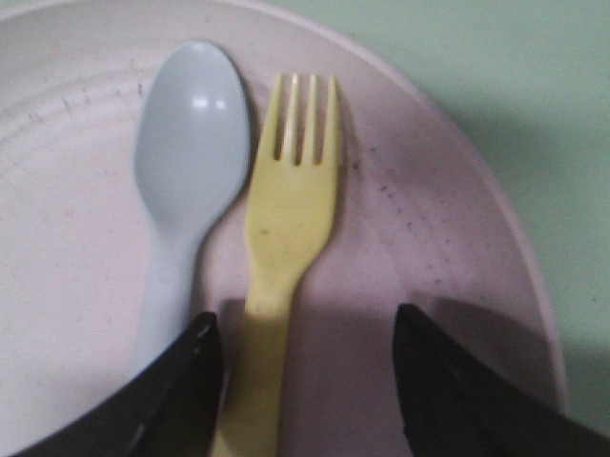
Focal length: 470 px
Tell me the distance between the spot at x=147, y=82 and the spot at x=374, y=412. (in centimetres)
roughly 11.5 centimetres
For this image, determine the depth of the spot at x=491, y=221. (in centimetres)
roughly 11.8 centimetres
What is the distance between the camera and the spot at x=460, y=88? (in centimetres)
roughly 14.7 centimetres
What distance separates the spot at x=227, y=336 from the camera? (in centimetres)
roughly 13.0 centimetres
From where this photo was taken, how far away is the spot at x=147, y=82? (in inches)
roughly 5.5 inches
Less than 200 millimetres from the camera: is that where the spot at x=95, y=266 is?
yes
